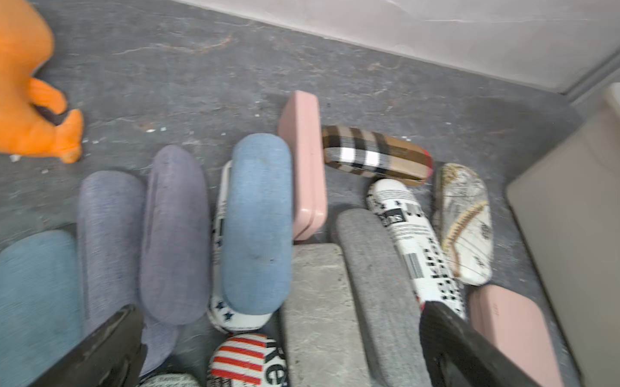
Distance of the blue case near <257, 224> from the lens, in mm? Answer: Around 254 mm.
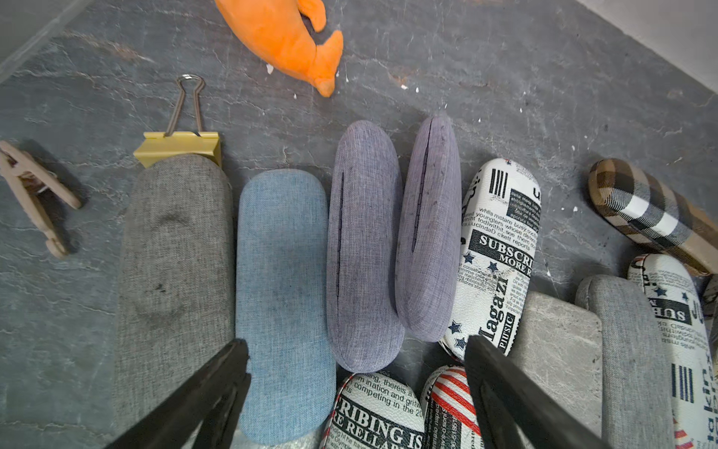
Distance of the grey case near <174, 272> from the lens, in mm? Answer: Around 151 mm.
